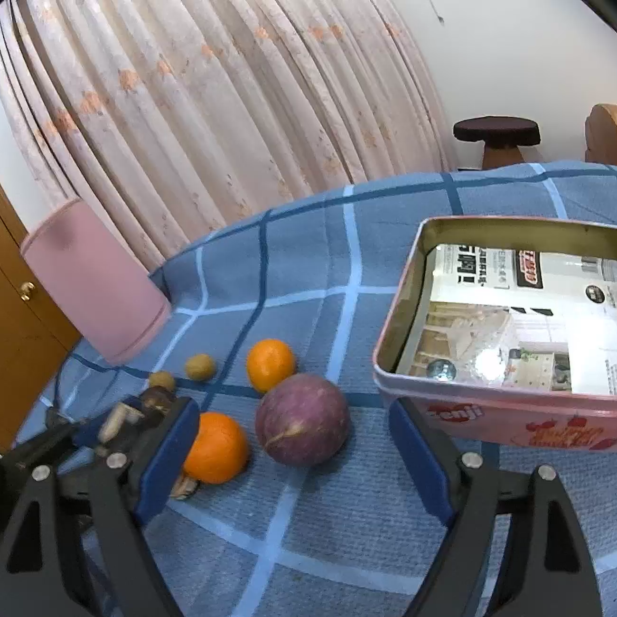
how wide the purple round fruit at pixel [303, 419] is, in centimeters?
Roughly 5.0 cm.
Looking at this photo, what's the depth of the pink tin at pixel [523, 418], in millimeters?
It's roughly 90 mm from the lens.
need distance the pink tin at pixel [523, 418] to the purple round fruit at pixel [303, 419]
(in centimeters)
10.3 cm
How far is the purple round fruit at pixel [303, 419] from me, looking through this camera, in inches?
It's roughly 5.2 in from the lens.
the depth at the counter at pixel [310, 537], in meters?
Somewhere near 0.120 m.
